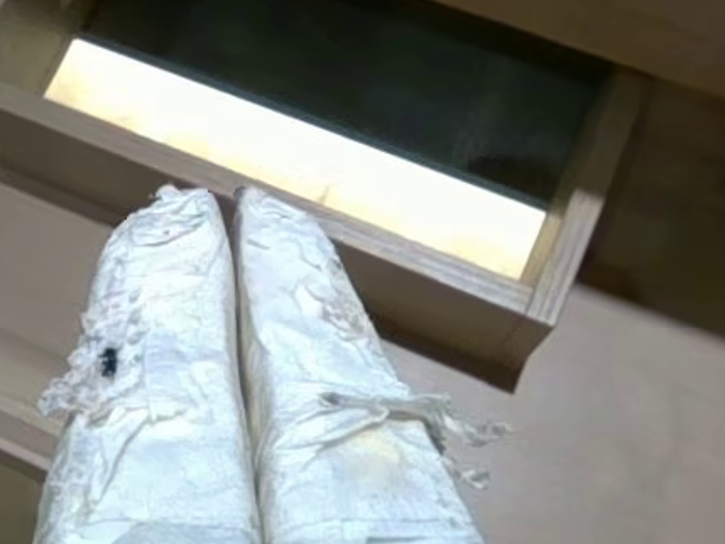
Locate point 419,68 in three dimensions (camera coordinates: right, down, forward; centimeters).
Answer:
(3.9, -15.5, 86.1)

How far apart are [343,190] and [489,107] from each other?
128 mm

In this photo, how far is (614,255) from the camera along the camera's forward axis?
2.653 ft

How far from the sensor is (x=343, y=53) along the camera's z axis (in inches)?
33.81

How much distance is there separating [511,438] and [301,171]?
0.798ft

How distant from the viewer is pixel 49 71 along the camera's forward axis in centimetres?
79.9

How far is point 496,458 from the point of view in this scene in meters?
0.752

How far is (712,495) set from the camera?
0.761m

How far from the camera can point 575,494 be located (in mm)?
751

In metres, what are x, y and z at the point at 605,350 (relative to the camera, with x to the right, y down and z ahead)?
(0.158, 0.054, 0.785)

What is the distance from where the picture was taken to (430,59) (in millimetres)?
863

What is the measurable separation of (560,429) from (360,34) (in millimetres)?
333

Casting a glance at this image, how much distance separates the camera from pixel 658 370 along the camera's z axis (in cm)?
78.4

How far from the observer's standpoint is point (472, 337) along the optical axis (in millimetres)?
731

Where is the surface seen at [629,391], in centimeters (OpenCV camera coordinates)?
(17.2, 8.0, 77.7)
